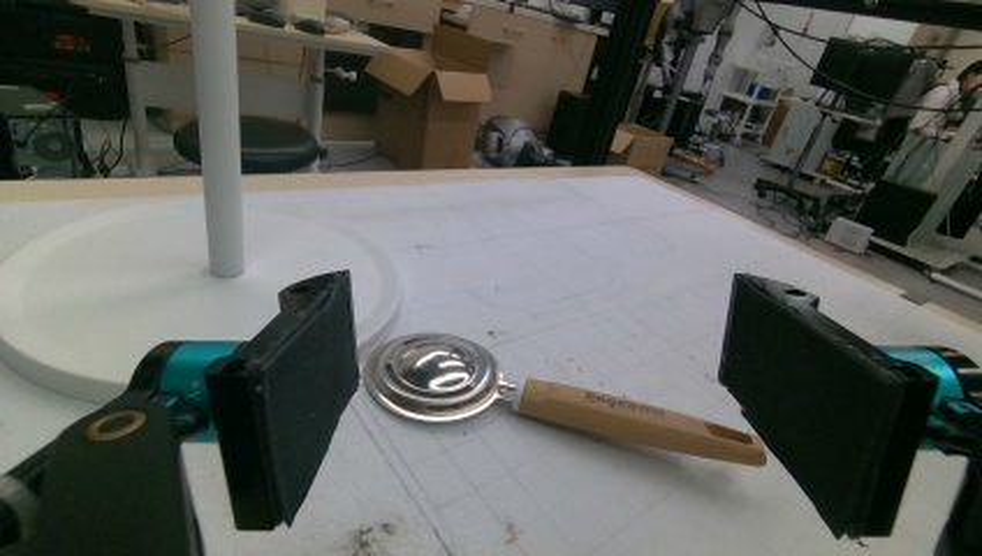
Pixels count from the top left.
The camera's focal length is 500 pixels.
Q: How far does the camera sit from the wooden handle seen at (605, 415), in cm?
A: Estimated at 24.9cm.
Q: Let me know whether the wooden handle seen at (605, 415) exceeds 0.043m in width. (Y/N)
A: N.
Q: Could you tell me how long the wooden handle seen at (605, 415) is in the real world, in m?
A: I'd say 0.119m.
